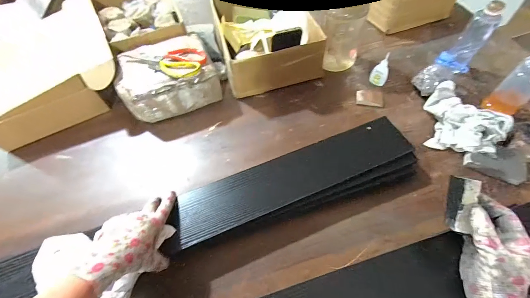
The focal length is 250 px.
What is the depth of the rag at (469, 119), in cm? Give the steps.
Opposite edges: (434, 116), (512, 116)
True size ≈ 17.9 cm
Size in pixels = 512 - 434 = 78 px
Depth = focal length × true size / size in pixels = 250 × 17.9 / 78 = 57.4 cm
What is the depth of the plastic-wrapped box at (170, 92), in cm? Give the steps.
Opposite edges: (117, 94), (215, 65)
True size ≈ 26.5 cm
Size in pixels = √((215 - 117)² + (94 - 65)²) = 102 px
Depth = focal length × true size / size in pixels = 250 × 26.5 / 102 = 65.0 cm
